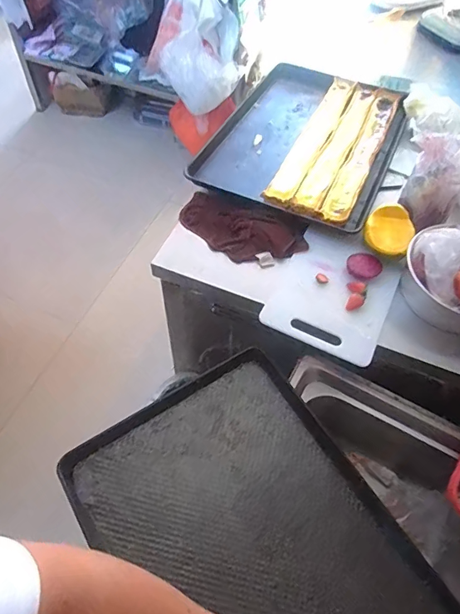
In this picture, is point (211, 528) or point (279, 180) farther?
point (279, 180)

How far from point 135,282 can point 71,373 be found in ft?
1.39

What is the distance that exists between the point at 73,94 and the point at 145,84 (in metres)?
0.41

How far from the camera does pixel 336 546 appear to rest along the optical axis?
2.236 ft

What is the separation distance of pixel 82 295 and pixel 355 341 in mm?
1264

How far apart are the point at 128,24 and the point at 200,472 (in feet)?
7.18

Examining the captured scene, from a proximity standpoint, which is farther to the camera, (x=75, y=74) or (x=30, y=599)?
(x=75, y=74)

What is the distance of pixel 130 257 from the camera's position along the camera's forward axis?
1.83 meters

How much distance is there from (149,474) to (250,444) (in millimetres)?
173

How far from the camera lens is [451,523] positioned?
2.740ft

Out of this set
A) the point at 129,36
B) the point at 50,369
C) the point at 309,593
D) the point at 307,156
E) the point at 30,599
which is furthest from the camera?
the point at 129,36

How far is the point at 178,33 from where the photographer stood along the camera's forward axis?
5.778ft

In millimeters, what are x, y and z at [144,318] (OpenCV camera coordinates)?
(-319, 45, 1627)

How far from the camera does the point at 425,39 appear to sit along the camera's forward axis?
1.46 m

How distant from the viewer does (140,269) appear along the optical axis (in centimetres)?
176.3

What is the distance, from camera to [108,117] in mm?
2407

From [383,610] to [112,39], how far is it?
2471mm

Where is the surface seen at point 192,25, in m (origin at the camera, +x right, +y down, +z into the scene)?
(-0.148, -1.108, 1.722)

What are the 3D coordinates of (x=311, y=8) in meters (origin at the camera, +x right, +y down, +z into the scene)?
(0.339, -1.249, 1.829)

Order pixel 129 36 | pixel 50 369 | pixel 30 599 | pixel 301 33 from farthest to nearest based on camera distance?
pixel 129 36, pixel 301 33, pixel 50 369, pixel 30 599

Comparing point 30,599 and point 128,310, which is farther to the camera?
point 128,310

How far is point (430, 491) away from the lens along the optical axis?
857mm

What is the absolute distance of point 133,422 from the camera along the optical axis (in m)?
0.73
